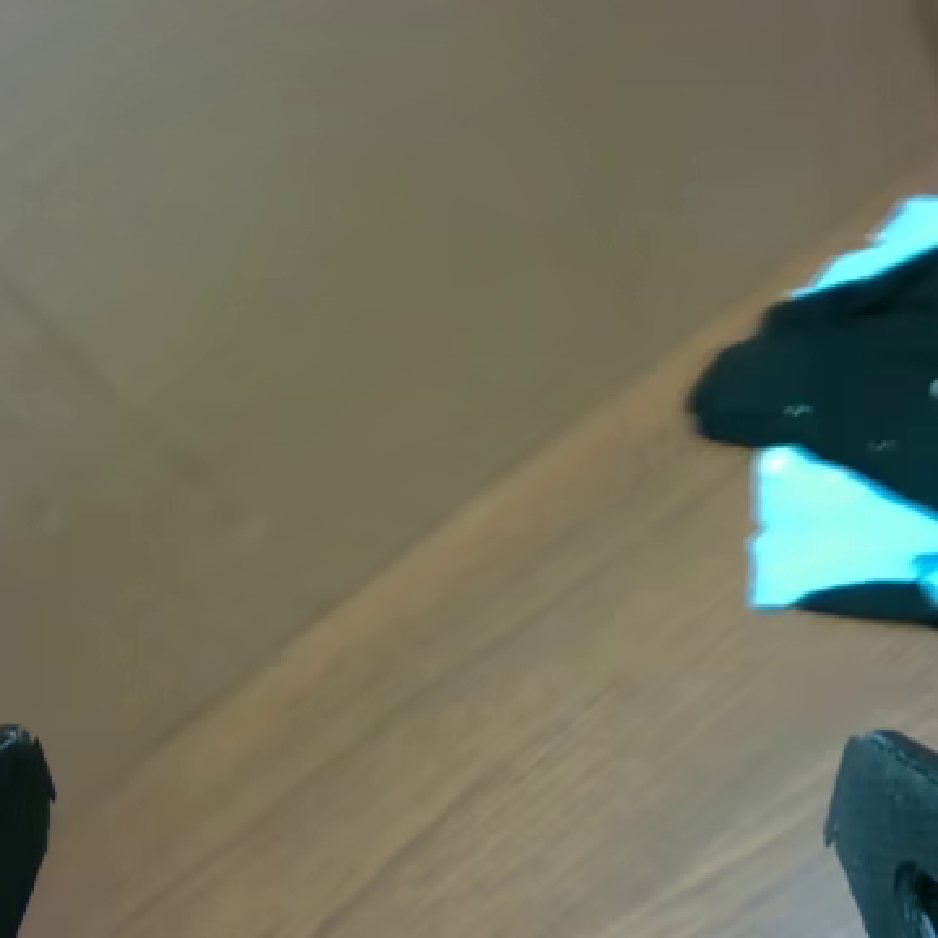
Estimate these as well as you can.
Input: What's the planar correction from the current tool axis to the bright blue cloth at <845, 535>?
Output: right by 211 millimeters; down by 147 millimeters
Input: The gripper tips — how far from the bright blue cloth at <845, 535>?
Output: around 409 millimeters
